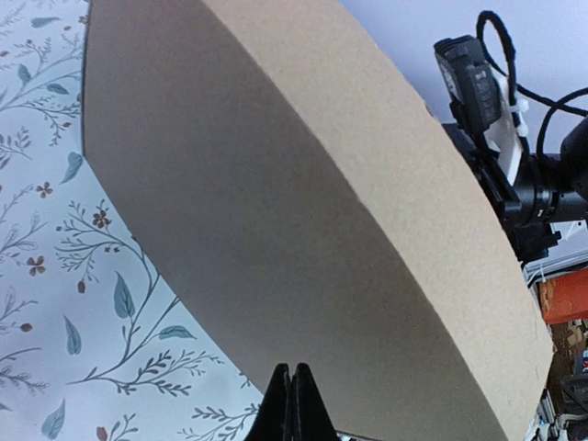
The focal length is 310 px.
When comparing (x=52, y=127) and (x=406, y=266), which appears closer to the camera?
(x=406, y=266)

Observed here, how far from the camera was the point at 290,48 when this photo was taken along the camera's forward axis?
70 mm

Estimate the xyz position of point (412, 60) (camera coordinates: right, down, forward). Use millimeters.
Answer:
(252, -325, 567)

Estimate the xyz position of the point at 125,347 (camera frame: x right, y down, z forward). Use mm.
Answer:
(-110, 88, 176)

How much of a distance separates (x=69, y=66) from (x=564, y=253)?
3.074 ft

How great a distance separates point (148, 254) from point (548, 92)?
0.69 m

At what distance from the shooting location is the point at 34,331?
5.72 inches

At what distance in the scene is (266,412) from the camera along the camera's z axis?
0.07 meters

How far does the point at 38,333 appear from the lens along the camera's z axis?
0.15m

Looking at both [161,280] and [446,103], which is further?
[446,103]

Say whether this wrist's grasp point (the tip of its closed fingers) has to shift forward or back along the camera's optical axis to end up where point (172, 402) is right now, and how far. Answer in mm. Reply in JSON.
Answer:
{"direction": "forward", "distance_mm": 86}

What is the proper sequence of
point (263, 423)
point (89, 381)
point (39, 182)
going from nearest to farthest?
point (263, 423), point (89, 381), point (39, 182)

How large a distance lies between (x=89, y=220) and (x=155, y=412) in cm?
14.1

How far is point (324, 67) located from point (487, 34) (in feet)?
1.99

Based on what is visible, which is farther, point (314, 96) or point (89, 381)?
point (89, 381)

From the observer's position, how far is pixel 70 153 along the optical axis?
0.19 metres

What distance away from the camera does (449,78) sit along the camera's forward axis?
0.490 ft

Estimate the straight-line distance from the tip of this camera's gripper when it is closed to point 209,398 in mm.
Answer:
140

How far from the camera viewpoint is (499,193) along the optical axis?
160 mm

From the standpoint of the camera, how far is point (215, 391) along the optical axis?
0.20m

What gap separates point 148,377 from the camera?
177 mm

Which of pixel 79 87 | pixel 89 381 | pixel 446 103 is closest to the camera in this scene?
pixel 89 381

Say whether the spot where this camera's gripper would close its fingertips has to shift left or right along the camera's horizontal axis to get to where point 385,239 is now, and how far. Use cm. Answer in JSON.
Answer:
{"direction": "right", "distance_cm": 2.1}

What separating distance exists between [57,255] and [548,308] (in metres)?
0.99

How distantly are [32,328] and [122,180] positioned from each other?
117mm

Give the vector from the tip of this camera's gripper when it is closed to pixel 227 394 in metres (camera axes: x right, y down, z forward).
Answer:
(-0.047, 0.078, 0.108)

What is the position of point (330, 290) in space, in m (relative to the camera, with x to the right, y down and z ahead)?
(0.012, 0.023, 0.093)
